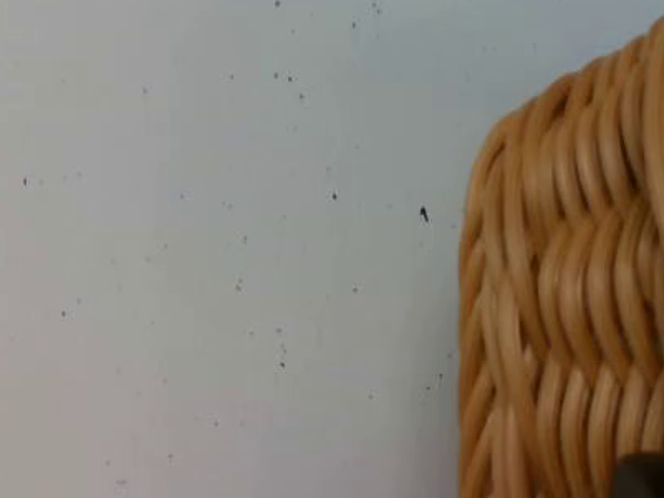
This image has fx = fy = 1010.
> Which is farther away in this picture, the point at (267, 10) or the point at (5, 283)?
the point at (267, 10)
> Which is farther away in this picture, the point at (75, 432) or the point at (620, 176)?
the point at (75, 432)
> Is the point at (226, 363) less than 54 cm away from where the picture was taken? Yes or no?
yes
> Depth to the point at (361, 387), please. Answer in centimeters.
24.4 cm
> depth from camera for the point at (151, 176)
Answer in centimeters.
22.5 cm
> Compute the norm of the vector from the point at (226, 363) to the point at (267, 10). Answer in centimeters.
9.0 cm
